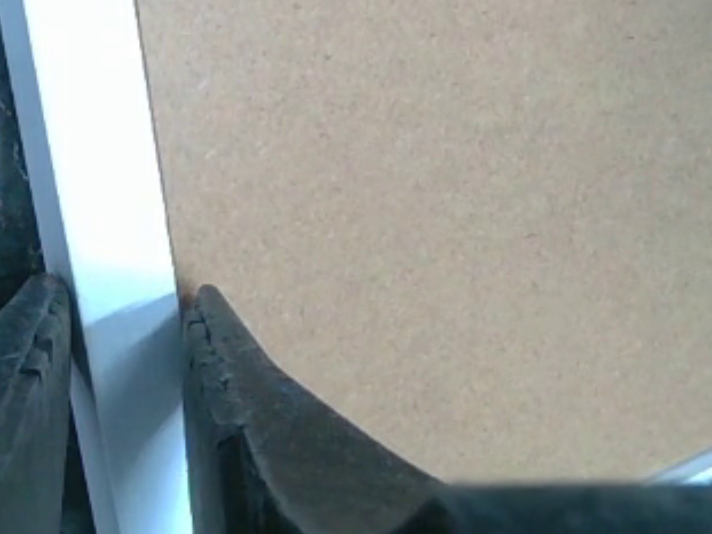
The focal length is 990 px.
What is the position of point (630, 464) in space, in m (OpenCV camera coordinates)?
(0.055, 0.040, 0.224)

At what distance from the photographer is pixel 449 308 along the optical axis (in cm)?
18.3

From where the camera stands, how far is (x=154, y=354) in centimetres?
14.8

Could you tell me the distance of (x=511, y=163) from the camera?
0.595 ft

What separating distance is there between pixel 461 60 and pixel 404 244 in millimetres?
32

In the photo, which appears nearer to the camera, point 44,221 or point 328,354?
point 44,221

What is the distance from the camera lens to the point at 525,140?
0.596ft

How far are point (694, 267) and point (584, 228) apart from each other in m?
0.034

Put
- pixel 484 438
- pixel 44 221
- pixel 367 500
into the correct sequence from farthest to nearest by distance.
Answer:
pixel 484 438, pixel 44 221, pixel 367 500

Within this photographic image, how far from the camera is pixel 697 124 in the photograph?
0.206 metres

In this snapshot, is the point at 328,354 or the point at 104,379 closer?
the point at 104,379

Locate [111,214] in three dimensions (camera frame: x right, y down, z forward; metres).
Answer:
(-0.035, -0.007, 0.137)

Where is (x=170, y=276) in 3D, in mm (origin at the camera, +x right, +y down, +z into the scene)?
(-28, 1, 146)

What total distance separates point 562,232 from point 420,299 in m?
0.032

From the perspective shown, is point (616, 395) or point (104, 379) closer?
point (104, 379)

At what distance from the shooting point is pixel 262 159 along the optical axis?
152 mm

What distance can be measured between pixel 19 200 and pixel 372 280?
0.061 metres

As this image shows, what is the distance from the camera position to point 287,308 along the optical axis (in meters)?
0.162

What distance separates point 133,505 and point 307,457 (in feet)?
0.254

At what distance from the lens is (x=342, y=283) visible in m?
0.167

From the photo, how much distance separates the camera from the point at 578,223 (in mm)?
195

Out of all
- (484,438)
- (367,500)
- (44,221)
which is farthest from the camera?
(484,438)
